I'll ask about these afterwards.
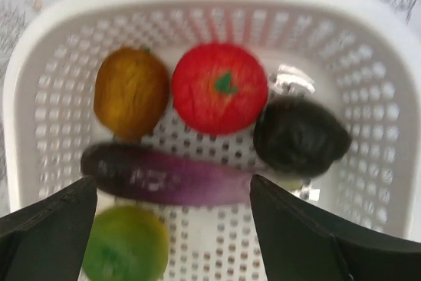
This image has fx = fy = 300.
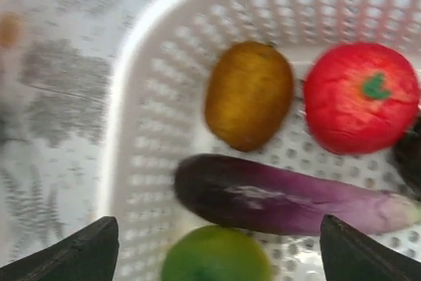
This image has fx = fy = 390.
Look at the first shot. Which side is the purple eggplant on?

left

